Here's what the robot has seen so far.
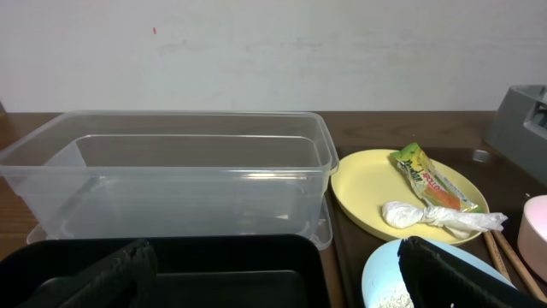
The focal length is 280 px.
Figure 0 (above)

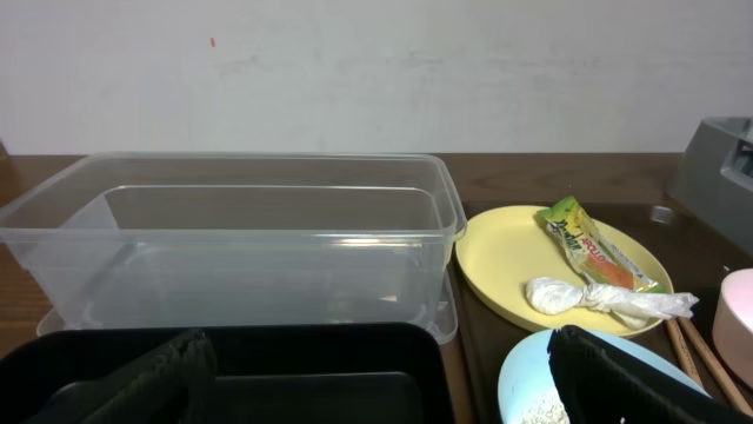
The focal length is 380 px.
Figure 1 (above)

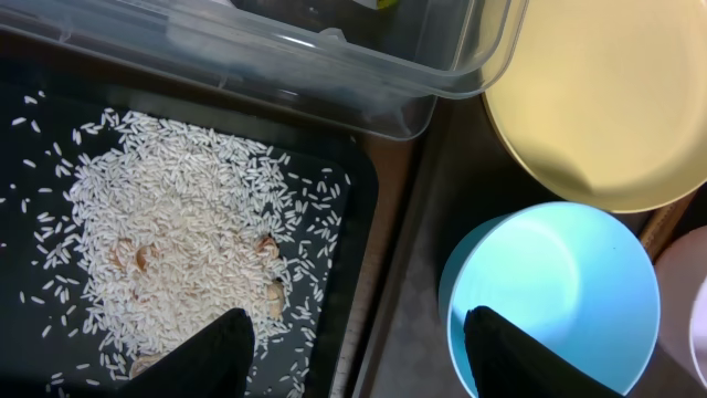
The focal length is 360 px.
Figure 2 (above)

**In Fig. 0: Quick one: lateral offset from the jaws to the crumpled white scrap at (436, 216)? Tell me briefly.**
180 millimetres right.

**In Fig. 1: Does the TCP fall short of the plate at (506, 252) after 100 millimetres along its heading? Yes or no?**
yes

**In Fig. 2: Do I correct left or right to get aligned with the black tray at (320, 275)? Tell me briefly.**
left

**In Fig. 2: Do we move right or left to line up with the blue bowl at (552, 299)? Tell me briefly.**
Right, as far as I can tell.

